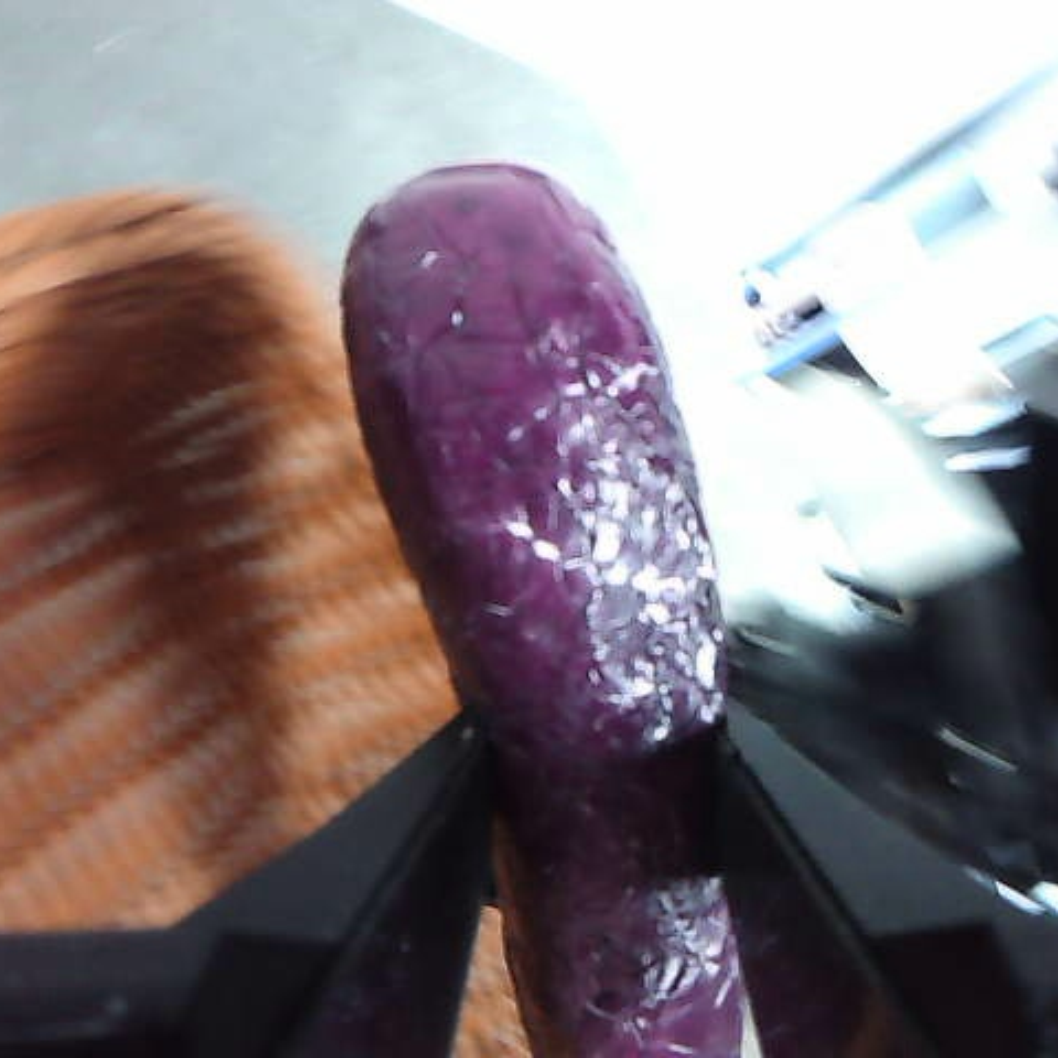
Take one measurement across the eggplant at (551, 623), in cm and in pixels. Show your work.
Physical size ≈ 3.3 cm
Edges: (445, 652), (718, 578)
Size in the image = √((718 - 445)² + (652 - 578)²) = 283 px
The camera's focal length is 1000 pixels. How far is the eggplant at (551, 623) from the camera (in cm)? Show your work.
Distance from the camera = focal length · physical size / size in the image = 1000 · 3.3 / 283 = 11.7 cm
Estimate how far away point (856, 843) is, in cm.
9.2
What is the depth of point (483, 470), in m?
0.108
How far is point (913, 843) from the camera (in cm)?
9.3
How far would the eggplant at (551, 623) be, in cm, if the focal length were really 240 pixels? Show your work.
Distance from the camera = focal length · physical size / size in the image = 240 · 3.3 / 283 = 2.8 cm
